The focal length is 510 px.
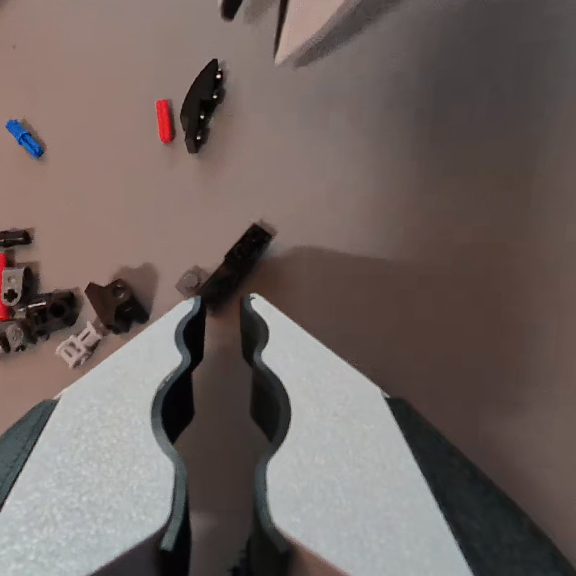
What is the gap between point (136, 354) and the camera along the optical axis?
0.336 ft

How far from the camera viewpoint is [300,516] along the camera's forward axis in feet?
0.228

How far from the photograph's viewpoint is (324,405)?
0.303ft

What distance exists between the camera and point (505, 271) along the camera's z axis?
178 millimetres

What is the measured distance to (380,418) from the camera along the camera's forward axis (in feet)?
0.297

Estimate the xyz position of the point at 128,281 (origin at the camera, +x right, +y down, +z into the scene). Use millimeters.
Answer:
(-57, -2, 173)

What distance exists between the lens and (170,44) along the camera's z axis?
0.652 ft

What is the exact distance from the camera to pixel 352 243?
0.588 ft

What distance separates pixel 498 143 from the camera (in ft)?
0.625

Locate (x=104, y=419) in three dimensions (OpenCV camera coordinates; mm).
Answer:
(-33, 23, 84)

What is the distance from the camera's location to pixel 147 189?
18.3 centimetres
